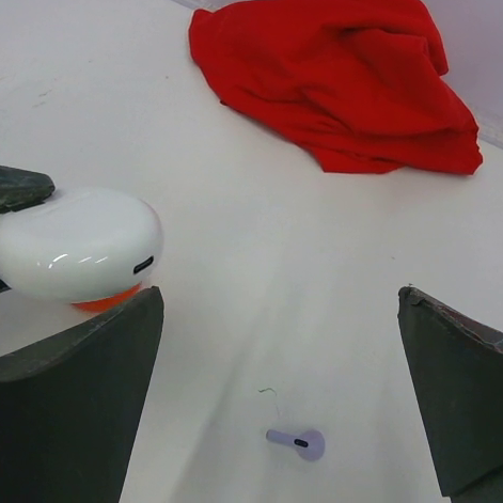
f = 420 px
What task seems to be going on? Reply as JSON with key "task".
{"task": "handling earbuds and a case on a white table"}
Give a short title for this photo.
Robot Gripper Over a White Tabletop
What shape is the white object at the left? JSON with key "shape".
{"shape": "rounded oval"}
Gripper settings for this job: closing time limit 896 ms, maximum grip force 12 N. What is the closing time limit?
896 ms
